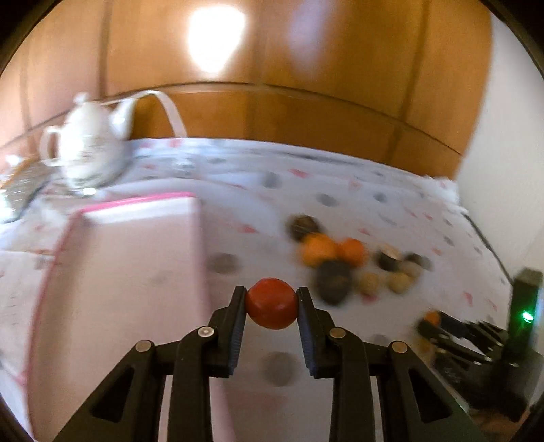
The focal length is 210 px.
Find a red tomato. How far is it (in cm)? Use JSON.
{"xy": [271, 307], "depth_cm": 10.5}
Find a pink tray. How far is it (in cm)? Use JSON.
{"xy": [119, 272], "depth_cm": 18.1}
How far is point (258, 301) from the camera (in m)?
0.107
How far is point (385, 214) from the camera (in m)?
0.357
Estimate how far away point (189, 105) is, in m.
0.370
